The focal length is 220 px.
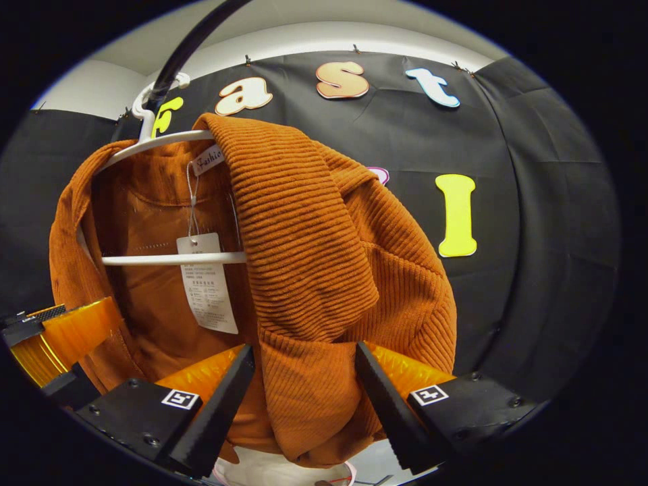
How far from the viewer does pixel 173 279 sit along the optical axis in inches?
5.94

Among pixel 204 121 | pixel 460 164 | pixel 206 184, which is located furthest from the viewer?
pixel 460 164

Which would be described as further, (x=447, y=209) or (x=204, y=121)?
(x=447, y=209)

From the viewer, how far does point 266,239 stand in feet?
0.318

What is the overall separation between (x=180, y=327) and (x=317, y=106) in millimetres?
767

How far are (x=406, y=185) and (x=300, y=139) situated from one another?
53.8 cm

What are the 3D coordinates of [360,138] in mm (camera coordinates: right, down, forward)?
(122, -368, 587)

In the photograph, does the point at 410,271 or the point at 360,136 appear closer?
the point at 410,271

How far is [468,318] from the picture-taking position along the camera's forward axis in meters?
0.614

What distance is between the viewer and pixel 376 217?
12.6 centimetres

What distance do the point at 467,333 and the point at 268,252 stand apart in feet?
2.883

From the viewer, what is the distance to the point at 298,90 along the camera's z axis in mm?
587

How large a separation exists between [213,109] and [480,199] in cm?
102.7

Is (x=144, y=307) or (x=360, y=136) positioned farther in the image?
(x=360, y=136)

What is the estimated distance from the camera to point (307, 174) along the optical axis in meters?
0.109

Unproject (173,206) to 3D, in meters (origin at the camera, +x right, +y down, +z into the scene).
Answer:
(-0.122, -0.035, 0.143)

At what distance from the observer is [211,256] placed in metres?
0.126

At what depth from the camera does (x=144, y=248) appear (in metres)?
0.140

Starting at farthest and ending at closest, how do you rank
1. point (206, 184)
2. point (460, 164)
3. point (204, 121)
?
point (460, 164), point (206, 184), point (204, 121)

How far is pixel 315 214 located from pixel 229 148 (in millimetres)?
61

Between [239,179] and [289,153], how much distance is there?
0.109ft

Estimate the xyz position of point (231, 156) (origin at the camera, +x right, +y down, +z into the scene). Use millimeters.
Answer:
(-45, -49, 92)

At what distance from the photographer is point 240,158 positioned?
93 mm
